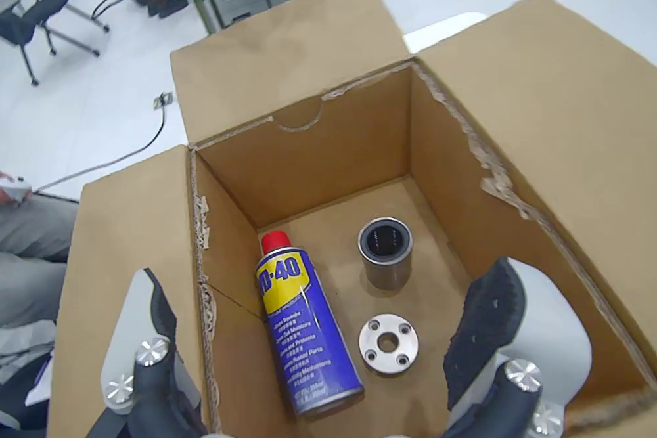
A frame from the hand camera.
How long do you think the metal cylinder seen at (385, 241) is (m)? 0.078 m
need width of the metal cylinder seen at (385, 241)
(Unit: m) 0.047 m
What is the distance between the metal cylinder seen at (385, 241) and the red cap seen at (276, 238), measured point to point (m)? 0.121 m
